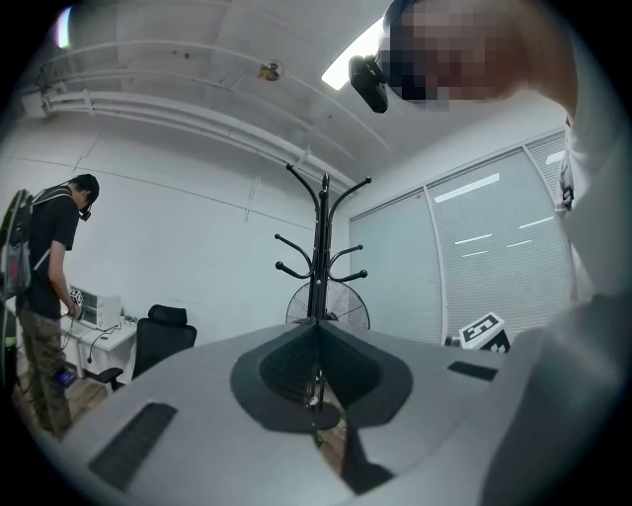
Which one is less deep in the scene, point (272,117) or the stand at pixel (324,247)?
(A) point (272,117) (B) the stand at pixel (324,247)
(B)
Which of point (362,204) and point (191,175) is at the greater distance from the camera?
(A) point (362,204) (B) point (191,175)
(A)
Check which of point (290,184) and point (355,187) is farther from the camera.
(A) point (355,187) (B) point (290,184)
(B)
Can you tell me whether point (246,129) or point (282,245) is closer to the camera?
(A) point (282,245) (B) point (246,129)
(B)
For the log: distance between point (191,175) and the stand at pixel (324,247)?
(A) 1.9 m (B) 2.8 m
(A)
